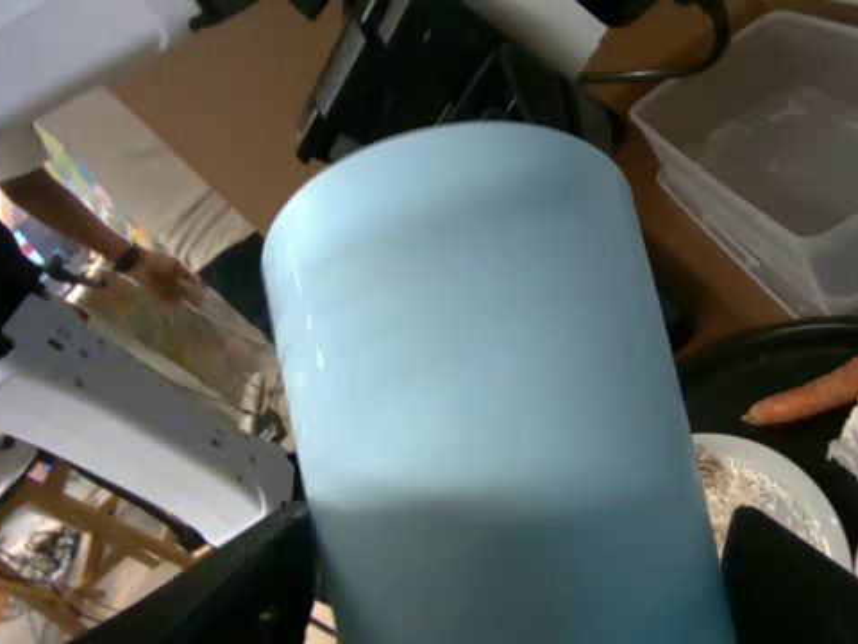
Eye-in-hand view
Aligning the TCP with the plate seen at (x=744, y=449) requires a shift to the right.
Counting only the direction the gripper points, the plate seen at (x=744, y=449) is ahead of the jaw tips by 27 cm.
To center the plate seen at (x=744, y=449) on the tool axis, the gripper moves 16 cm right and 18 cm down.
